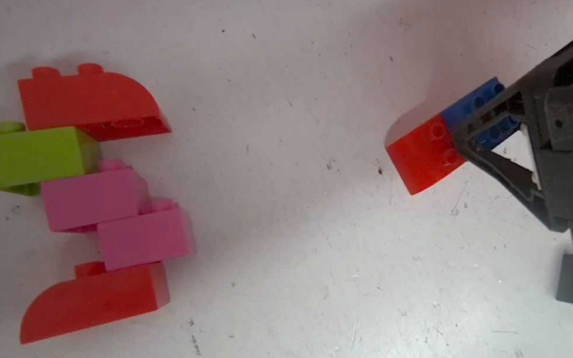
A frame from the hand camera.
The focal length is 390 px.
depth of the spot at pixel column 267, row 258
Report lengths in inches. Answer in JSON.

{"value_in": 9}

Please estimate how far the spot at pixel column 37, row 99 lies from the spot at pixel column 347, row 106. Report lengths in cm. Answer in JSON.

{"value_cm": 14}

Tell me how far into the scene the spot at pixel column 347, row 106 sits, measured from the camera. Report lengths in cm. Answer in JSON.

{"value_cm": 23}

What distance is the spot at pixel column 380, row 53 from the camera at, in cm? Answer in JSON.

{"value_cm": 24}

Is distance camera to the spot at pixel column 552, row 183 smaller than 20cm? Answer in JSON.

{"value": true}

